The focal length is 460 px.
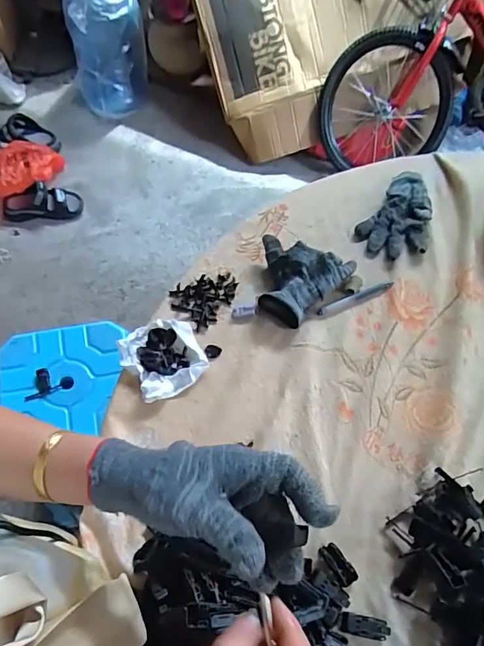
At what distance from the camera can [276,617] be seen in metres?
0.245

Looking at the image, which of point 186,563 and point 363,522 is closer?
point 186,563

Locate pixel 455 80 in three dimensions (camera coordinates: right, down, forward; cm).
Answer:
(86.4, -94.1, 208.1)

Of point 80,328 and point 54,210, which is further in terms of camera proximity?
point 54,210

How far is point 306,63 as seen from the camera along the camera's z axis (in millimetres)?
2034

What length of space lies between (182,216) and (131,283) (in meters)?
0.387

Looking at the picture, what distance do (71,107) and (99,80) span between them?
0.961ft

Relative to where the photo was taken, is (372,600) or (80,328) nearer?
(372,600)

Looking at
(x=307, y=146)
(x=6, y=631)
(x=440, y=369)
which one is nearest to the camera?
(x=6, y=631)

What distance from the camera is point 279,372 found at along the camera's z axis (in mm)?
599

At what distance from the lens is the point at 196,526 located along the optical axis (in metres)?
0.264

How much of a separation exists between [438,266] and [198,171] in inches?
61.90

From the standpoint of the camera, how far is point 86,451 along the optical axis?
0.311 meters

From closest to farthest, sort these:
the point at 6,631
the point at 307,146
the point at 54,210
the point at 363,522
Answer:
the point at 6,631, the point at 363,522, the point at 54,210, the point at 307,146

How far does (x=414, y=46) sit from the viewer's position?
1983 mm

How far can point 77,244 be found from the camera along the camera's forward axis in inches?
71.61

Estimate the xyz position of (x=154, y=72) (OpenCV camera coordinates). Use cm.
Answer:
(-42.6, -117.8, 251.9)

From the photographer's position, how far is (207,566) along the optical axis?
1.313ft

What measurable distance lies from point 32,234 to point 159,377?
1564 mm

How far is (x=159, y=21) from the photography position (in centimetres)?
235.0

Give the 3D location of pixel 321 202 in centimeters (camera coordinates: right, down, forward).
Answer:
(12.8, -18.3, 78.9)

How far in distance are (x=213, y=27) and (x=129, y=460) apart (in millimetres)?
2177

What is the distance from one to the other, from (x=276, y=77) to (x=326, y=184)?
1422mm
